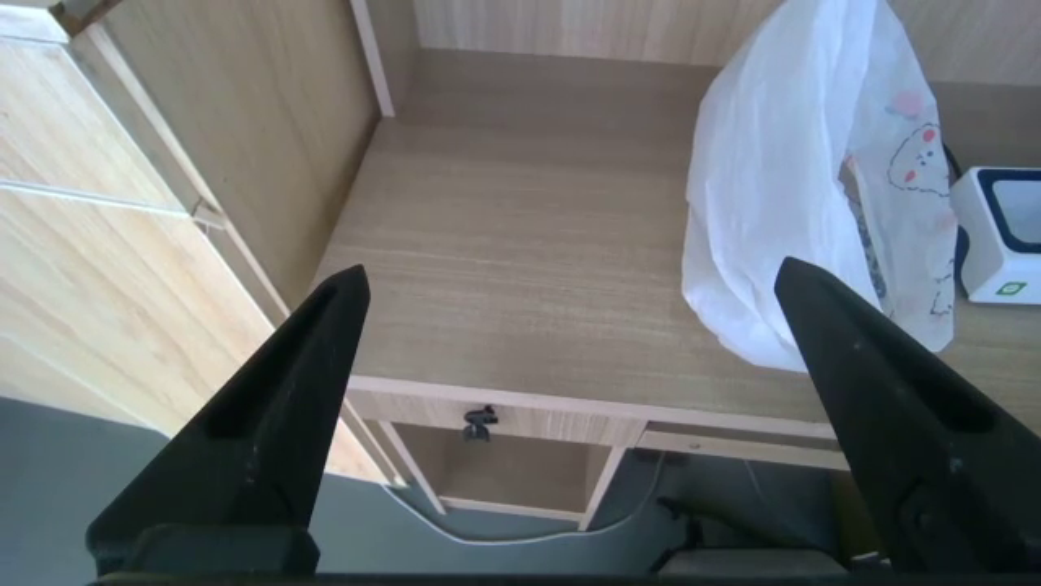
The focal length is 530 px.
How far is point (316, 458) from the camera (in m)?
0.10
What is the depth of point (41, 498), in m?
1.09
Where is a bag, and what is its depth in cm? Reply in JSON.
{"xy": [818, 104], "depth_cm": 35.0}
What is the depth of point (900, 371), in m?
0.09
